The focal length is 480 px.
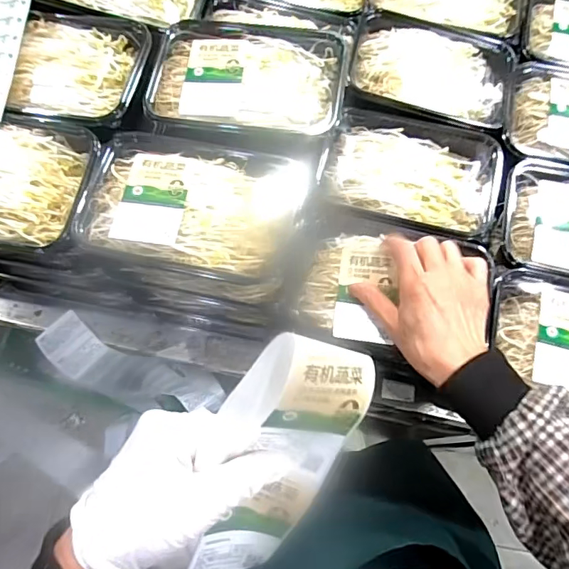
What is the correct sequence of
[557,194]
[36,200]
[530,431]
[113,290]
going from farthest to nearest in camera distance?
[113,290] > [557,194] > [36,200] > [530,431]

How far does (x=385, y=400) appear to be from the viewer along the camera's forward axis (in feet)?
2.01

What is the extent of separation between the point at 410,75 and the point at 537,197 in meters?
0.19

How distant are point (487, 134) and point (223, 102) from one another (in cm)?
27.7

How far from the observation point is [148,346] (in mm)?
636

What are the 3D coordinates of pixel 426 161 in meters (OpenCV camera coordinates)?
(0.149, -0.129, 0.509)

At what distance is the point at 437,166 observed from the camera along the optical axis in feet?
1.66

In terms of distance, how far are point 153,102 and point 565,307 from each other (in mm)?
426

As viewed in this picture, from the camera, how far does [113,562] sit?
0.24m

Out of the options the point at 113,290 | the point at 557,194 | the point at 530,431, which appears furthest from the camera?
the point at 113,290

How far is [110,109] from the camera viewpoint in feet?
1.52

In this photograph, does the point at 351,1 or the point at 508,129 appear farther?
the point at 351,1

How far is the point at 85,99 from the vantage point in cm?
46.2

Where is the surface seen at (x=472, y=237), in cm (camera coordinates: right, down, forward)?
(19.0, -4.8, 48.7)

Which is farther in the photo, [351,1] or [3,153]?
[351,1]

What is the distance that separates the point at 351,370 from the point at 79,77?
40.1cm

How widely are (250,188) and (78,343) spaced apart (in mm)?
347

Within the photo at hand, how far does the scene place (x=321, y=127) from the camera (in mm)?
467

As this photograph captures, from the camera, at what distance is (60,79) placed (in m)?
0.47

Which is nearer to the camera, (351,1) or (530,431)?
(530,431)

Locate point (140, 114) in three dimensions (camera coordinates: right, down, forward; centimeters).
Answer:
(-13.5, -16.0, 45.3)

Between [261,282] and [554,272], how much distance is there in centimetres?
28.1

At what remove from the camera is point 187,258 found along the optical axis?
0.40 metres
